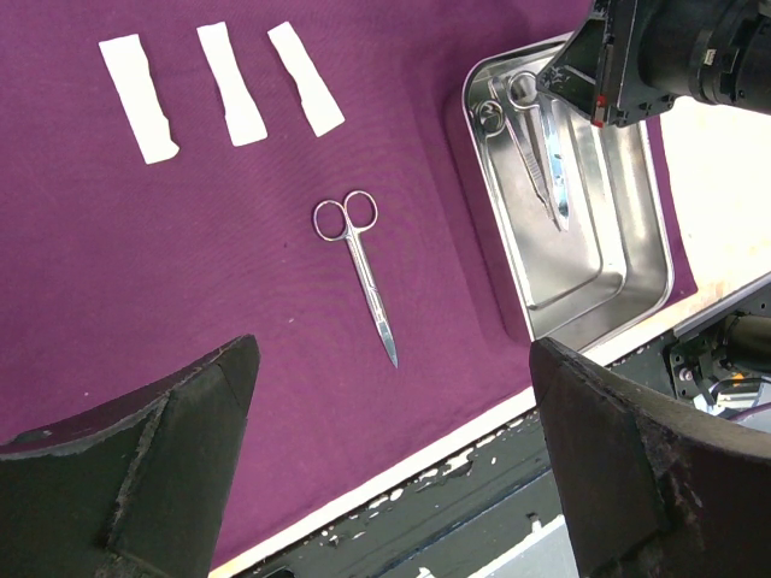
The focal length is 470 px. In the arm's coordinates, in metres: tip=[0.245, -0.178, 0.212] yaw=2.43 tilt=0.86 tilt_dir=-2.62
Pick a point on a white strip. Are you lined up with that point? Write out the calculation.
White strip: at (124, 57)
Where the gripper would land if it went straight down: (296, 296)
Offset right in the picture: about -0.102 m
Offset up in the picture: about 0.147 m
Picture right, in the arm's axes = (cos(yaw), sin(yaw)) = (cos(2.43), sin(2.43)) = (-0.757, 0.653)
Picture up, in the arm's axes = (-sin(yaw), cos(yaw)) = (-0.653, -0.757)
Move = offset right * picture right + offset up * picture up = -0.102 * (-0.757, 0.653) + 0.147 * (-0.653, -0.757) = (-0.019, -0.178) m
Goal = tip + move = (0.245, -0.178) + (-0.019, -0.178) = (0.226, -0.356) m
Distance to move = sqrt((-0.019)^2 + (-0.178)^2) = 0.179 m
Lined up (within 0.02 m)? 0.179 >= 0.02, so no
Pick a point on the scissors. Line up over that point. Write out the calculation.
Scissors: at (352, 231)
Where the gripper would land if it went straight down: (296, 296)
Offset right in the picture: about 0.041 m
Offset up in the picture: about 0.046 m
Picture right, in the arm's axes = (cos(yaw), sin(yaw)) = (cos(2.43), sin(2.43)) = (-0.757, 0.653)
Picture up, in the arm's axes = (-sin(yaw), cos(yaw)) = (-0.653, -0.757)
Move = offset right * picture right + offset up * picture up = 0.041 * (-0.757, 0.653) + 0.046 * (-0.653, -0.757) = (-0.061, -0.008) m
Goal = tip + move = (0.245, -0.178) + (-0.061, -0.008) = (0.184, -0.186) m
Distance to move = sqrt((-0.061)^2 + (-0.008)^2) = 0.062 m
Already lined up (within 0.02 m)? 0.062 >= 0.02, so no
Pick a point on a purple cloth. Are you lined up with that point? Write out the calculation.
Purple cloth: at (137, 265)
Where the gripper would land if it went straight down: (296, 296)
Offset right in the picture: about -0.100 m
Offset up in the picture: about 0.023 m
Picture right, in the arm's axes = (cos(yaw), sin(yaw)) = (cos(2.43), sin(2.43)) = (-0.757, 0.653)
Picture up, in the arm's axes = (-sin(yaw), cos(yaw)) = (-0.653, -0.757)
Move = offset right * picture right + offset up * picture up = -0.100 * (-0.757, 0.653) + 0.023 * (-0.653, -0.757) = (0.061, -0.083) m
Goal = tip + move = (0.245, -0.178) + (0.061, -0.083) = (0.306, -0.261) m
Distance to move = sqrt(0.061^2 + (-0.083)^2) = 0.103 m
Lined up (within 0.02 m)? 0.103 >= 0.02, so no
